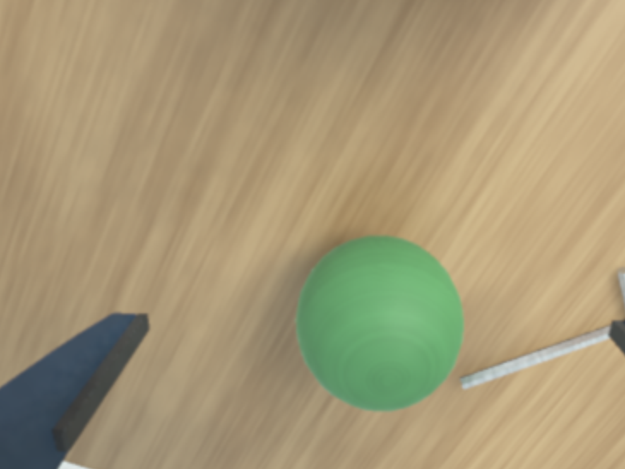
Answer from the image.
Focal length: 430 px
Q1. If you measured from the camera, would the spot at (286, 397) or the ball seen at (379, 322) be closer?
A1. the ball seen at (379, 322)

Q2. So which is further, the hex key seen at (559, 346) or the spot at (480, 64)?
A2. the hex key seen at (559, 346)

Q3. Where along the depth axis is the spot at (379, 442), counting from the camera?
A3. 16.8 cm

